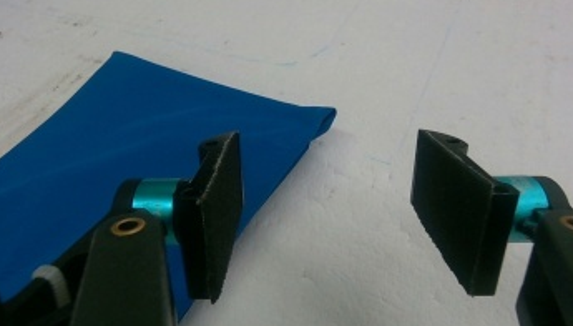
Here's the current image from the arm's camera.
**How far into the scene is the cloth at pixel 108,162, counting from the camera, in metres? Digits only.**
0.20

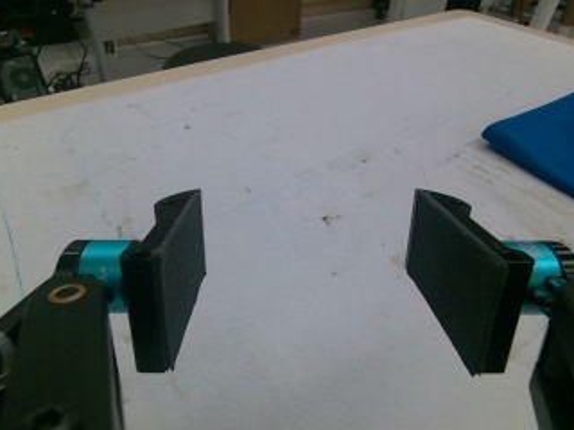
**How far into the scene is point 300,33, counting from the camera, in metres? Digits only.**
2.39

